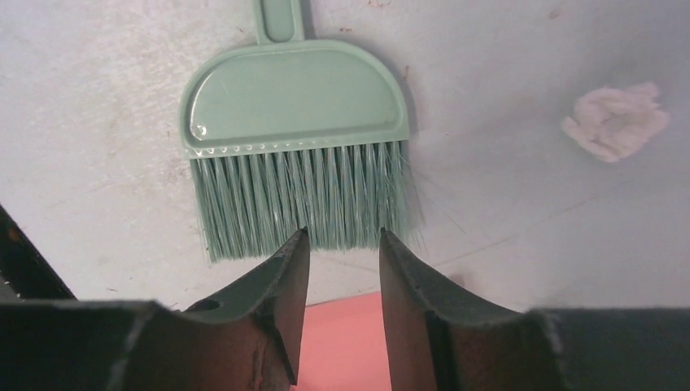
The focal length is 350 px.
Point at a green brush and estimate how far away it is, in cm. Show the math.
Pixel: (295, 125)
Endpoints: (181, 135), (407, 116)
Size in the image = sqrt((407 - 181)**2 + (135 - 116)**2) = 227 px
True size ~ 12.2 cm
Depth = focal length * true size / size in the image = 350 * 12.2 / 227 = 18.8 cm
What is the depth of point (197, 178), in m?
0.20
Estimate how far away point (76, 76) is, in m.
0.18
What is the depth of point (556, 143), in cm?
19.8
